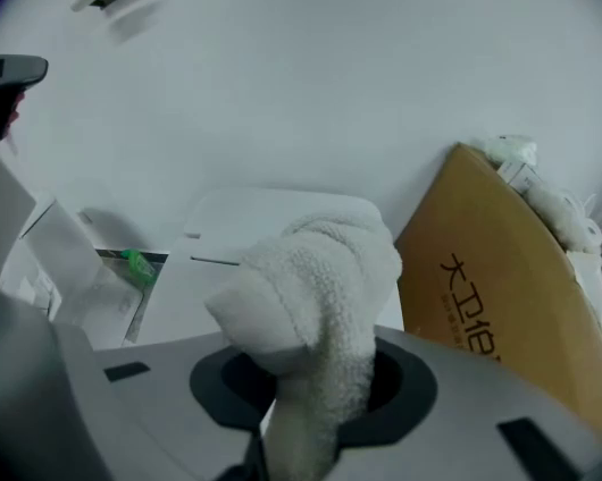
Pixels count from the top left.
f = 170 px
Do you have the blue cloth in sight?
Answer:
nope
Give a pixel on the cloth, and its distance along the optical axis in cm.
Answer:
314,279, 7.0 cm
ok so pixel 301,163 and pixel 353,112, which one is further away from the camera in this shot
Answer:
pixel 301,163
